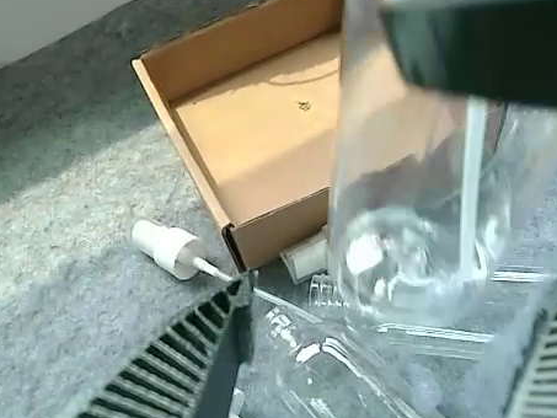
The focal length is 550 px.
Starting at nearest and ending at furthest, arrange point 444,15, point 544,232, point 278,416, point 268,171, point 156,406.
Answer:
point 444,15 → point 156,406 → point 278,416 → point 544,232 → point 268,171

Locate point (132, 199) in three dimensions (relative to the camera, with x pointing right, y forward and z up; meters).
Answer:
(-0.086, 0.325, 0.005)

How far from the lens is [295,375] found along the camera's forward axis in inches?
9.74

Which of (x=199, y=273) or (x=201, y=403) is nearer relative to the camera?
(x=201, y=403)

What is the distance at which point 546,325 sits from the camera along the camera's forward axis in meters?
0.097

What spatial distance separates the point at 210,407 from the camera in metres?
0.100

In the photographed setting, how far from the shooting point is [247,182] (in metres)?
0.317

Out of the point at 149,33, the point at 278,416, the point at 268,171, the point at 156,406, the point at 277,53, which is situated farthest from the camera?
the point at 149,33

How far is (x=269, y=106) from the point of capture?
35.2 centimetres

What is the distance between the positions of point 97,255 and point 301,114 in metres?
0.146

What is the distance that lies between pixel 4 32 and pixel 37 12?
0.095 ft

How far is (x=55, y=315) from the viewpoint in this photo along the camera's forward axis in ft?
0.938

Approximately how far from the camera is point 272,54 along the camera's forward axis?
0.381 m

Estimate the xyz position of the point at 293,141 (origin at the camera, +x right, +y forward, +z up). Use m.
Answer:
(0.009, 0.330, 0.040)

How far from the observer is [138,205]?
0.322 metres

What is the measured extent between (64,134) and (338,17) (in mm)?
202

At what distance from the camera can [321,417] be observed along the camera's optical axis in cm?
23.5

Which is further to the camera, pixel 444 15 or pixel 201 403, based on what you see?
pixel 201 403

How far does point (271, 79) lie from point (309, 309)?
0.169 m

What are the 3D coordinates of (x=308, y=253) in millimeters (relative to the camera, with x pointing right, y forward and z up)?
(14, 264, -21)

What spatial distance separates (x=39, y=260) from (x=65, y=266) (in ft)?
0.057

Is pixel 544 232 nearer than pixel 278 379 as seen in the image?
No

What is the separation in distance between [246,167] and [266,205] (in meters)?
0.031
